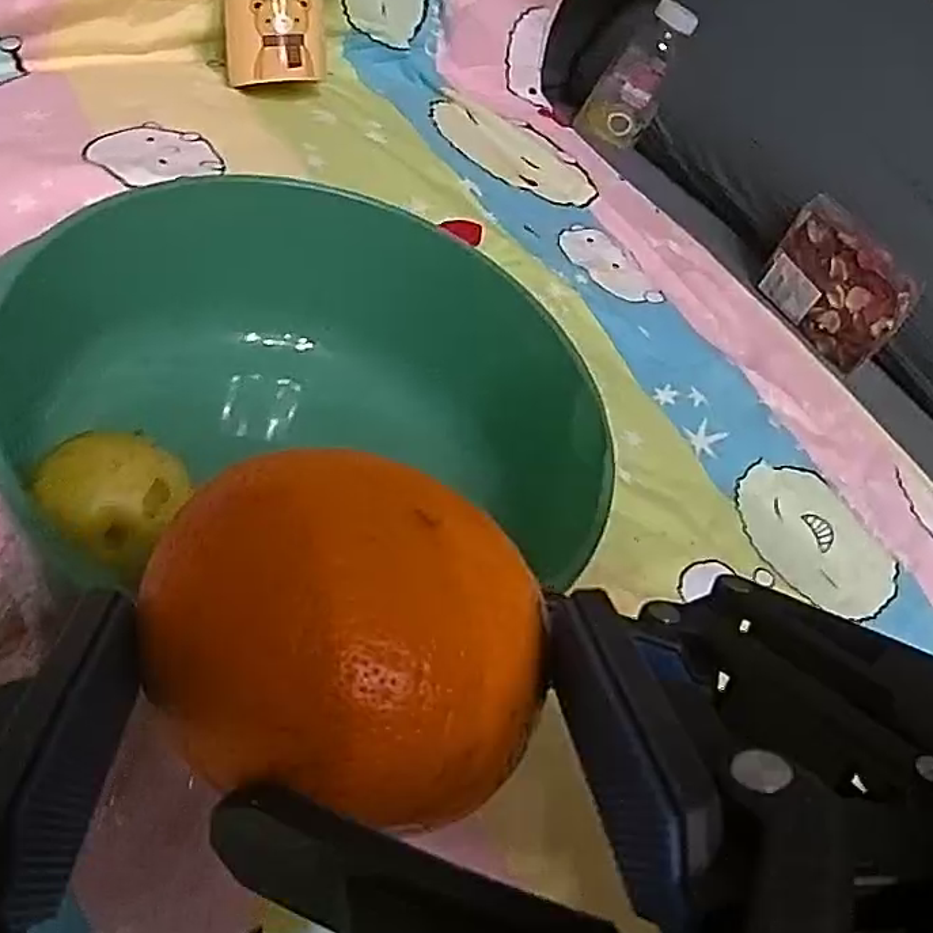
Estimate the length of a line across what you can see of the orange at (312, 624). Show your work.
True size ~ 5.9 cm
Edges: (140, 580), (544, 685)
Size in the image = sqrt((544 - 140)**2 + (685 - 580)**2) = 417 px
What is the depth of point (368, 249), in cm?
34.0
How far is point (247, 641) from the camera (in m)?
0.10
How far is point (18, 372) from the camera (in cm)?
25.5
